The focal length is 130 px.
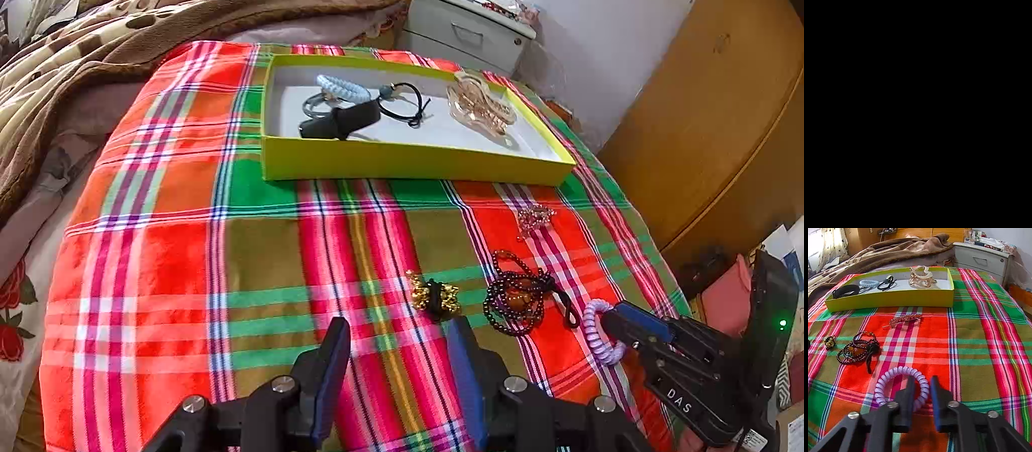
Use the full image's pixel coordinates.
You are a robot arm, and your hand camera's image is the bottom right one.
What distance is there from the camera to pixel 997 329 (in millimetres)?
169

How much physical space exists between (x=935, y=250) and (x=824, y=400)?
0.940 meters

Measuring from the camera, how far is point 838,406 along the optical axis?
0.102m

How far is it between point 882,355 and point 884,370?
23 mm

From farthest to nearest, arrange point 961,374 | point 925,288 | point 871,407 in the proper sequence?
1. point 925,288
2. point 961,374
3. point 871,407

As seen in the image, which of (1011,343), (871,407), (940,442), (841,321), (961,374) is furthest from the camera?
(841,321)

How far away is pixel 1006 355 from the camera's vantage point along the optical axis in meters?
0.139

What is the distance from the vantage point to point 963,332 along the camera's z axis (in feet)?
0.556

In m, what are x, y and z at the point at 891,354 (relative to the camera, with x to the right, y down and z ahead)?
(-0.034, 0.017, 0.152)

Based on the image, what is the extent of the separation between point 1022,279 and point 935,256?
2.377ft

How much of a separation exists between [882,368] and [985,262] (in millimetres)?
890

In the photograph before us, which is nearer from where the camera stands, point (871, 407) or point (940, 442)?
point (940, 442)

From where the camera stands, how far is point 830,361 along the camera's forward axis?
148mm

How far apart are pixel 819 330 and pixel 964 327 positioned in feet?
0.880

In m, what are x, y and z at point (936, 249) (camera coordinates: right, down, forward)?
(0.108, -0.631, 0.723)

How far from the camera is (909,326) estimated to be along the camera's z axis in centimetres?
18.5

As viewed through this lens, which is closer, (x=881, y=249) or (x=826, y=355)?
(x=826, y=355)

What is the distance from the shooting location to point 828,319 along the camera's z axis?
0.221m

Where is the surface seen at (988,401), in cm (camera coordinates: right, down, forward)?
(6.7, 5.9, 10.2)

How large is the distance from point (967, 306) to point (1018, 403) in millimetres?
172

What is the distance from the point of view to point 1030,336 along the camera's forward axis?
0.513ft

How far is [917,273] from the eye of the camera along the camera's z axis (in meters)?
0.251

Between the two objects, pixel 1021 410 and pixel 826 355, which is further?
pixel 826 355
